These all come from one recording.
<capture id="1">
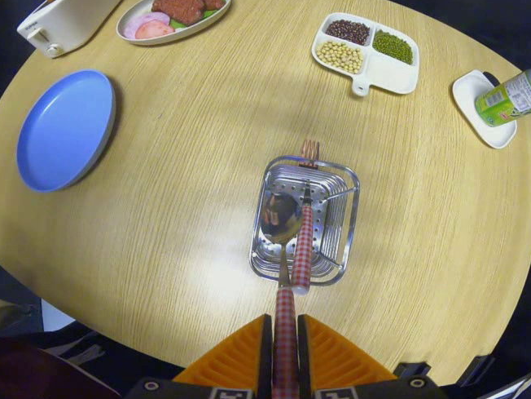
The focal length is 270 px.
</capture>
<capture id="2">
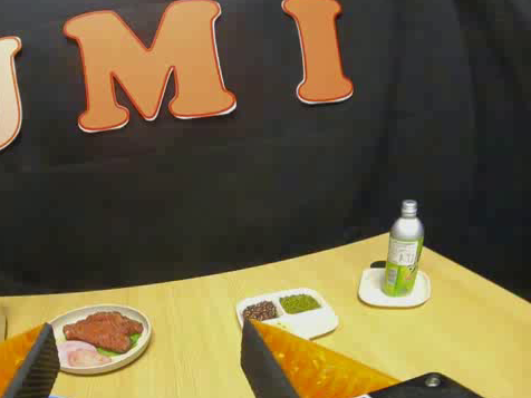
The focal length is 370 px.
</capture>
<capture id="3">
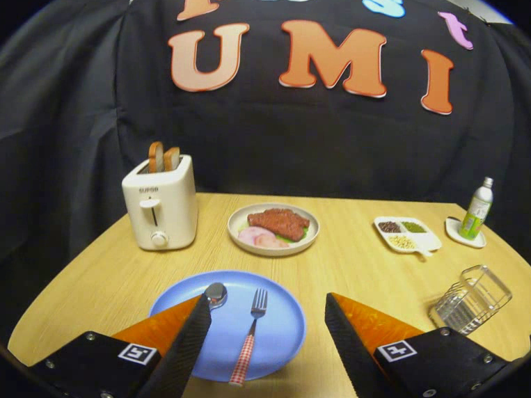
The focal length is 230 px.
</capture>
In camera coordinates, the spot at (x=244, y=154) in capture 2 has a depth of 32.2 inches.
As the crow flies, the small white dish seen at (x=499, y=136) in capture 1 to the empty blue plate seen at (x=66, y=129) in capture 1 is 26.0 inches.
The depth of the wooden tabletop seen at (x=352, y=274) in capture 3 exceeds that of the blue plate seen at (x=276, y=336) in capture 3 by 4.9 inches.
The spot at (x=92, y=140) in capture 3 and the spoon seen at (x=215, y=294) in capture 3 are 30.5 inches apart.
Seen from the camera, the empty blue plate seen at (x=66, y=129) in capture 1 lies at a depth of 11.7 inches.
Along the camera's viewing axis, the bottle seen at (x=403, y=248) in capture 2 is 22.6 inches out.
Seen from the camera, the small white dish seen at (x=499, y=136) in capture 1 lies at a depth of 11.4 inches.
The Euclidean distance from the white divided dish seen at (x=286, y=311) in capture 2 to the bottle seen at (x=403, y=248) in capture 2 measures 9.0 inches.
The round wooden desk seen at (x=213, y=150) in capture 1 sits 11.7 inches from the camera.
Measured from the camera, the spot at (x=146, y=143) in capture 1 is 11.8 inches away.
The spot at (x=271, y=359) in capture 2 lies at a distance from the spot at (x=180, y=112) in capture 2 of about 28.1 inches.
